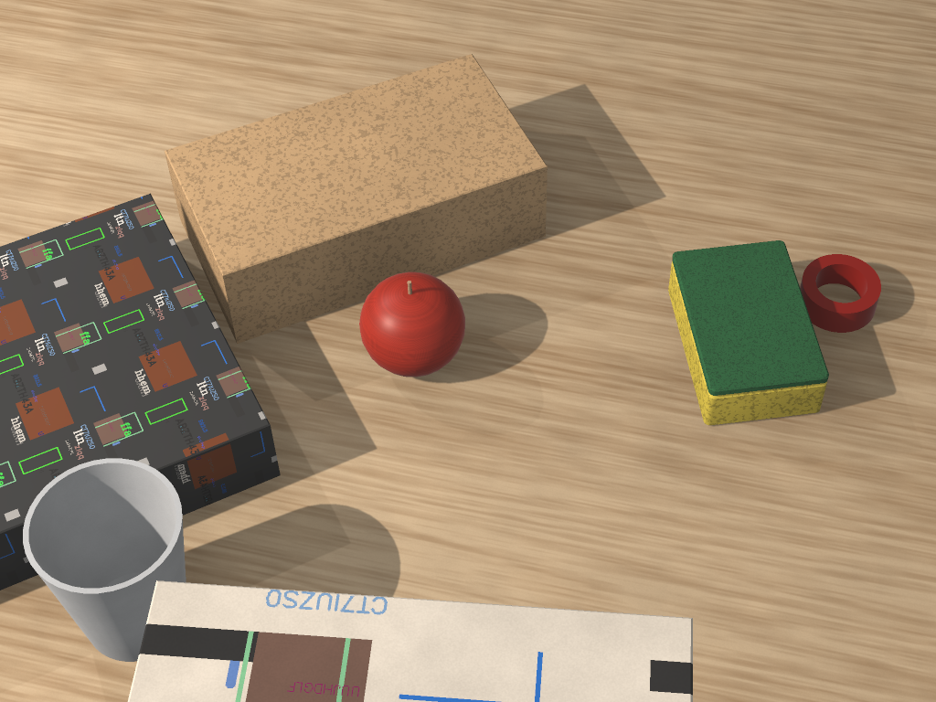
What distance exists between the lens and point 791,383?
94.7cm

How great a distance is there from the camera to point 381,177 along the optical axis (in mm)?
1012

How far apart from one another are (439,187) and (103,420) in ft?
0.824

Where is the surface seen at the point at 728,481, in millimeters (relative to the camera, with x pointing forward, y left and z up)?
(948, -152, -76)

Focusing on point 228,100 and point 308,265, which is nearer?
point 308,265

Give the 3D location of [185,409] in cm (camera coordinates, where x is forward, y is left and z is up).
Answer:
(92.2, 16.1, -3.3)

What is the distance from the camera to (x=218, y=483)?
93.3 cm

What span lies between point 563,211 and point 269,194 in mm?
203

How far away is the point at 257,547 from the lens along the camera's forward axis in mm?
926

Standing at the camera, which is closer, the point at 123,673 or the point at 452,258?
the point at 123,673

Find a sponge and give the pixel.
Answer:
[747, 333]

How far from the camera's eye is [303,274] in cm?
99.5

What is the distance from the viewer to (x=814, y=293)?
1009 millimetres

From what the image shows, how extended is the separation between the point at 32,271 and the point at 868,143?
1.854ft

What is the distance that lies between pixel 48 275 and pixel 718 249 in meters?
0.413

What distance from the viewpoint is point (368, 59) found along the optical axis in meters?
1.179

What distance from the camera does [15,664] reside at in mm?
883

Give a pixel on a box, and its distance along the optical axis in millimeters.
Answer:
[357, 195], 1003 millimeters

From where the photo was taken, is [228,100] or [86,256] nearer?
[86,256]
